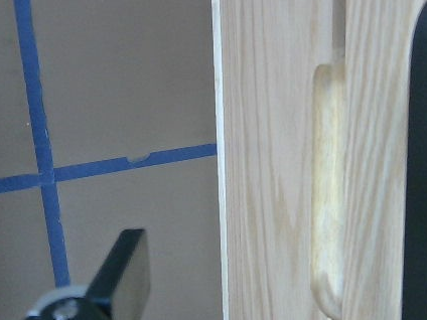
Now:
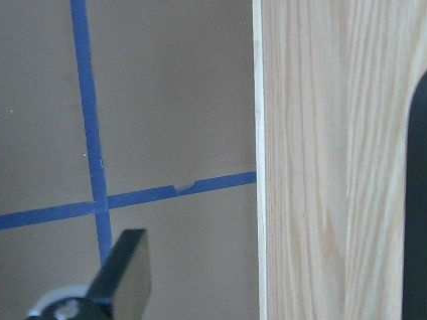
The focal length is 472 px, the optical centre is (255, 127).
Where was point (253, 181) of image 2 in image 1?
[212, 153]
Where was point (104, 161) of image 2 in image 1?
[49, 130]
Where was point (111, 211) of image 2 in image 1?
[59, 184]
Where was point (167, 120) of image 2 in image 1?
[118, 87]
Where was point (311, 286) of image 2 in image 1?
[266, 260]
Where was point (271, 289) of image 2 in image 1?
[231, 265]
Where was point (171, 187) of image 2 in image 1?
[124, 159]
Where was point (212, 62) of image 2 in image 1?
[167, 27]
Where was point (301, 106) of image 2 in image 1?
[254, 69]
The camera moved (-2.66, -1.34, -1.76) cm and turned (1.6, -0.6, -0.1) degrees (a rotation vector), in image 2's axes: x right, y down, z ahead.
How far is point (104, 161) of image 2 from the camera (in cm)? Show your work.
In image 1: (49, 130)
Lens distortion: small
Corrected for the turn = (49, 130) rotated by (-1.6, 0.6, 0.1) degrees = (55, 143)
Disparity in x = 55 - 104 = -49 px
Pixels from centre = 55 - 255 = -200 px
Depth = (focal length * move right - pixels from centre * move ahead) / disparity = (472 * (-2.66) - (-200) * (-1.76)) / (-49) = (-1255.52 - 352) / (-49) = -1607.52 / (-49) = 32.8 cm
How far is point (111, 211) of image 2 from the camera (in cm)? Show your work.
In image 1: (59, 184)
Lens distortion: small
Corrected for the turn = (59, 184) rotated by (-1.6, 0.6, 0.1) degrees = (64, 197)
Disparity in x = 64 - 111 = -47 px
Pixels from centre = 64 - 255 = -191 px
Depth = (focal length * move right - pixels from centre * move ahead) / disparity = (472 * (-2.66) - (-191) * (-1.76)) / (-47) = (-1255.52 - 336.16) / (-47) = -1591.68 / (-47) = 33.9 cm
